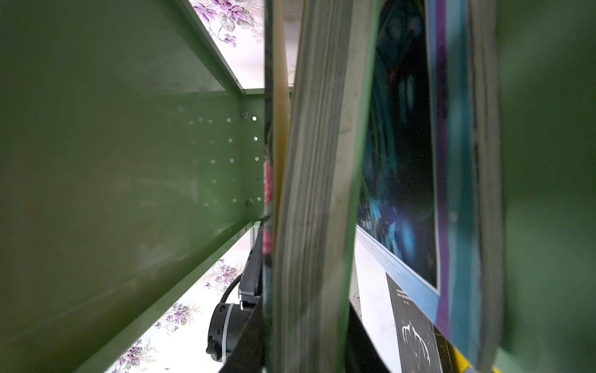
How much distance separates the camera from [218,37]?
1.047 ft

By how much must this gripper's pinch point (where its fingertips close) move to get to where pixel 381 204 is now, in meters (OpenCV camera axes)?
(0.057, -0.039, 0.052)

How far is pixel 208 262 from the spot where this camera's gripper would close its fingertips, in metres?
0.11

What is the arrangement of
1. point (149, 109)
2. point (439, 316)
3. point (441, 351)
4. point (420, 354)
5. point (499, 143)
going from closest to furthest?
point (499, 143) < point (439, 316) < point (149, 109) < point (441, 351) < point (420, 354)

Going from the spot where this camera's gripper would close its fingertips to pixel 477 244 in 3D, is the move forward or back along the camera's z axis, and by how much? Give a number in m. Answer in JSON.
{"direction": "back", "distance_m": 0.026}

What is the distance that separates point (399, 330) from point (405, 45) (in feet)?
1.37

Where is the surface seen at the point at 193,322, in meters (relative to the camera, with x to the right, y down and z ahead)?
(-0.400, 0.483, 0.788)

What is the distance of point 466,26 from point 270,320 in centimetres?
10.6

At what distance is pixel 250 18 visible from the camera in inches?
11.52

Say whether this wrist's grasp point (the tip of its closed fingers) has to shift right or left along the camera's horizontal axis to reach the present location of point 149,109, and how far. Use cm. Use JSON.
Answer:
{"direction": "left", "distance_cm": 8.9}

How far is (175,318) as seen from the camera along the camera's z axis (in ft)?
2.59

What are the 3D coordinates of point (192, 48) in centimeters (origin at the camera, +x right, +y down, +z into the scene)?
(-9.1, -10.9, 17.8)

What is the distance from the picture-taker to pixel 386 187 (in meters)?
0.14

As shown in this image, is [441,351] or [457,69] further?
[441,351]

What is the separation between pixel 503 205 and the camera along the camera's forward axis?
0.07 meters

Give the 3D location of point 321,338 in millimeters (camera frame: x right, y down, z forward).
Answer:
(6, 40, 59)

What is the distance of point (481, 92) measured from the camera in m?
0.07

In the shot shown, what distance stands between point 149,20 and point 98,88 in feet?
0.21

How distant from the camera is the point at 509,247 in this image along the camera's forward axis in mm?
64

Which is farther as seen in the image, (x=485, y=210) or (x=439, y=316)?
(x=439, y=316)

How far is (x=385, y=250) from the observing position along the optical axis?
0.15 meters

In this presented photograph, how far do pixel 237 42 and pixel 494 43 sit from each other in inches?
13.81

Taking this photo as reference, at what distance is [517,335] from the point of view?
0.06 meters

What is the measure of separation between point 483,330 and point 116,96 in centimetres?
17.4

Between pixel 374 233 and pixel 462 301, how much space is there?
90 mm

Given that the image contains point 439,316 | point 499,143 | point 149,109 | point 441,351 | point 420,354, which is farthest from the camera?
point 420,354

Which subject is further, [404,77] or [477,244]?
[404,77]
